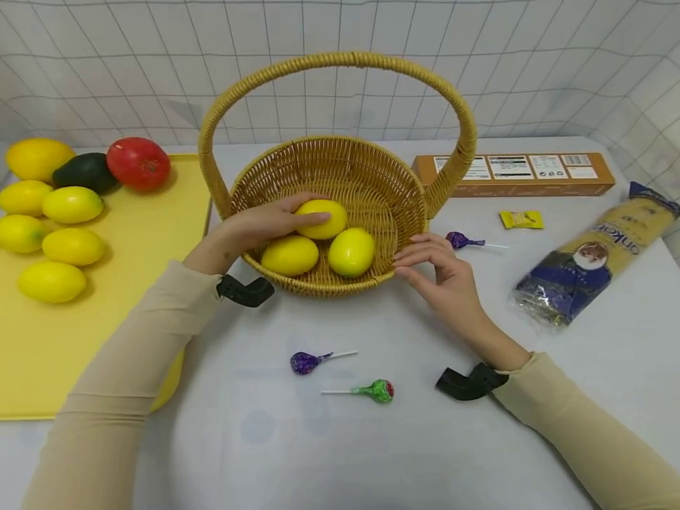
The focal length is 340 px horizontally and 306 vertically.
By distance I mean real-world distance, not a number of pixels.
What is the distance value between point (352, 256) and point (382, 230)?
9.7cm

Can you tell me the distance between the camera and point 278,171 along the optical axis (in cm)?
49.2

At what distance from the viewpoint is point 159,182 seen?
1.617 ft

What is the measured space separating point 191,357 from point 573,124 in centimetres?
72.3

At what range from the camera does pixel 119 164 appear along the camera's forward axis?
0.46 metres

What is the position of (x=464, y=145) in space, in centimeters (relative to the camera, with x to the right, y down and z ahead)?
(11.2, -11.0, 31.5)

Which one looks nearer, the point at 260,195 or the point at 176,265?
the point at 176,265

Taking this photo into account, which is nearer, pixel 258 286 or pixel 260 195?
pixel 258 286

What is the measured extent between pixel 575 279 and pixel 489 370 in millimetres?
174

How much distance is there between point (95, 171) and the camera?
479 mm

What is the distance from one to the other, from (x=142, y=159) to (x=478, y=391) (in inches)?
21.18

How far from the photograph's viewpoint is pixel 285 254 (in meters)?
0.41

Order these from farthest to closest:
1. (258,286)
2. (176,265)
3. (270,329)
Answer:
(270,329), (258,286), (176,265)

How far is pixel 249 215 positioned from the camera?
36.0cm

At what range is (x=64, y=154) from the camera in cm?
48.0

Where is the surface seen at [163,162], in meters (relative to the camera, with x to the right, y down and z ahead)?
(-0.262, -0.152, 0.488)

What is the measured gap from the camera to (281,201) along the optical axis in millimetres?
393

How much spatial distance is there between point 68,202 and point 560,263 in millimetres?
657

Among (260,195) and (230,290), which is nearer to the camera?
(230,290)

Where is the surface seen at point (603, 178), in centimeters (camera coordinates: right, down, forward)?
(38.4, -12.4, 52.2)

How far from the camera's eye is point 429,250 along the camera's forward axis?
37.1 centimetres

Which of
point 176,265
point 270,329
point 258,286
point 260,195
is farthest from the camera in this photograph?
point 260,195

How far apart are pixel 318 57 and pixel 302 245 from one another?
23.5 centimetres
